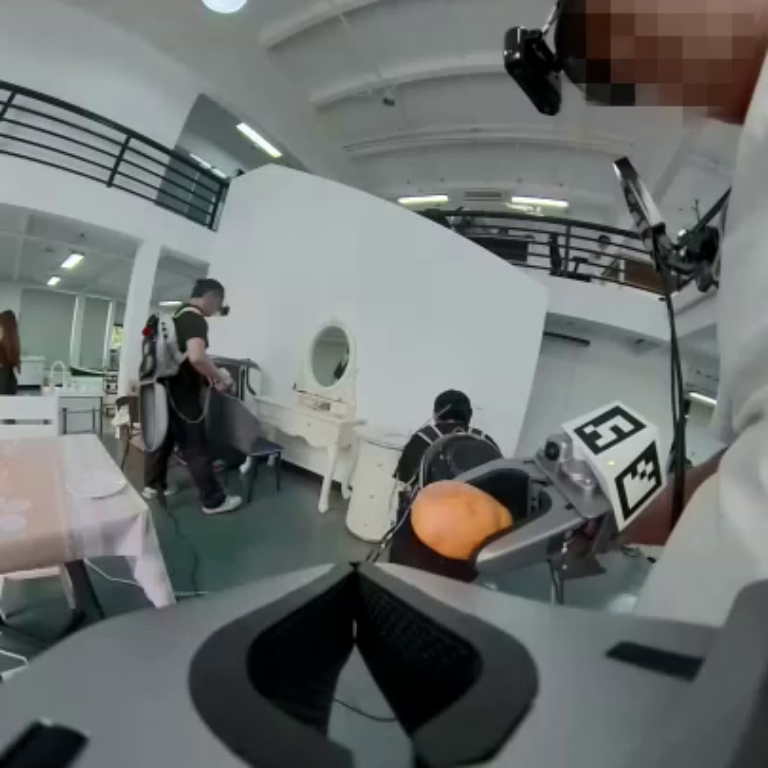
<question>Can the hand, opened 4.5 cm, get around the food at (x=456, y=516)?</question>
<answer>no</answer>
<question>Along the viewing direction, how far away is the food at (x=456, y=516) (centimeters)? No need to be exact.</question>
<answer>about 20 cm</answer>
